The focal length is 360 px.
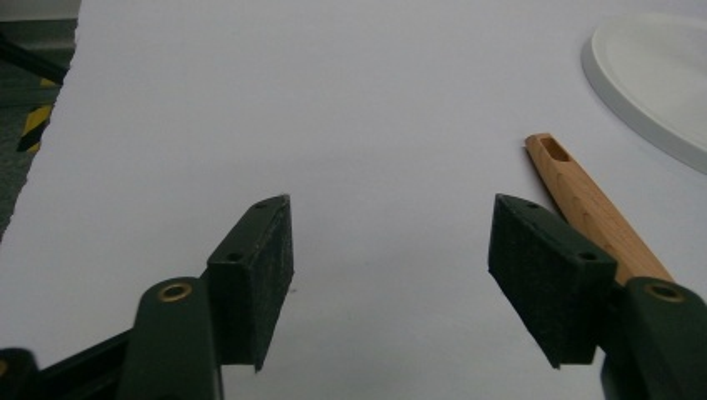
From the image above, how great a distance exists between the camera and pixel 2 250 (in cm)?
15.1

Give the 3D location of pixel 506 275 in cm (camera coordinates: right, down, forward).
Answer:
(4.0, 2.0, 9.4)

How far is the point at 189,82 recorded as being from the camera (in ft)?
0.75

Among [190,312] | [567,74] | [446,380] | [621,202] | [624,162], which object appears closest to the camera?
[190,312]

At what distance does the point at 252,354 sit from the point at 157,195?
0.430ft

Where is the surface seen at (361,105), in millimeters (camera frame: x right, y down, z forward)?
(5, -59, 227)

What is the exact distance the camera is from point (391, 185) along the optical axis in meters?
0.19

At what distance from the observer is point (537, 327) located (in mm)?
81

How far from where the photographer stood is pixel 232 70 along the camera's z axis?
23.8cm

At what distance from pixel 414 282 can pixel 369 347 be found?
0.03 m

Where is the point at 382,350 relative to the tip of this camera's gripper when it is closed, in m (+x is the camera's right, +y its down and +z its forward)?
(0.002, 0.051, 0.026)

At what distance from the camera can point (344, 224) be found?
173 millimetres

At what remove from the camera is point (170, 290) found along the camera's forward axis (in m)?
0.07

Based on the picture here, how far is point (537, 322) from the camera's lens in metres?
0.08

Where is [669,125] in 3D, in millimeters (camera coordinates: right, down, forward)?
(198, -47, 225)

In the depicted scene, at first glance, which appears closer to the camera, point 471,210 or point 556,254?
point 556,254

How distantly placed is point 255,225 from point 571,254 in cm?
6.6

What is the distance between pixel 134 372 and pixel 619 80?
32.3 cm

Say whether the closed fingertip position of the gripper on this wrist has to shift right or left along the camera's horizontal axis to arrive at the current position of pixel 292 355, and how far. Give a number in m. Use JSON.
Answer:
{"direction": "left", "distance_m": 0.032}

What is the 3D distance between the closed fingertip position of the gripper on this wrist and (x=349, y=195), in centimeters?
7.1

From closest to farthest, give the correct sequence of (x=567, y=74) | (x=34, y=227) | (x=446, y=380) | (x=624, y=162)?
(x=446, y=380) → (x=34, y=227) → (x=624, y=162) → (x=567, y=74)

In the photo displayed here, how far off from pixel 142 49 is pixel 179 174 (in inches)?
4.85

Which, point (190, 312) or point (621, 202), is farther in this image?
point (621, 202)

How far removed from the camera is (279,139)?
0.20 metres

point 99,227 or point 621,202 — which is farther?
point 621,202

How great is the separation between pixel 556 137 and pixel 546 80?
0.06 meters

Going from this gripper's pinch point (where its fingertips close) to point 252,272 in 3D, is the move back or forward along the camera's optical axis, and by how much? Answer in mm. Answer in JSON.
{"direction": "back", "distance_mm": 44}
